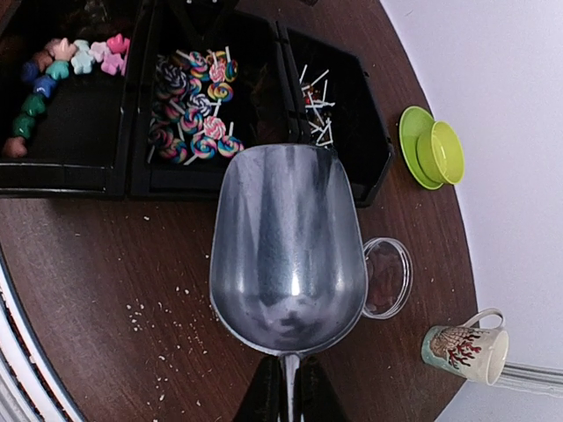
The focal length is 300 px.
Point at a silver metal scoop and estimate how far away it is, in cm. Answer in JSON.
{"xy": [288, 277], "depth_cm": 9.2}
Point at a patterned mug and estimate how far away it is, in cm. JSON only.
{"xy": [470, 352], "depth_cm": 36.7}
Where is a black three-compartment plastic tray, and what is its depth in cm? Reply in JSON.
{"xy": [89, 147], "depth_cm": 22.0}
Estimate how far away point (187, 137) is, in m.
0.250
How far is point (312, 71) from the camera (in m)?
0.333
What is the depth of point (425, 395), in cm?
45.7
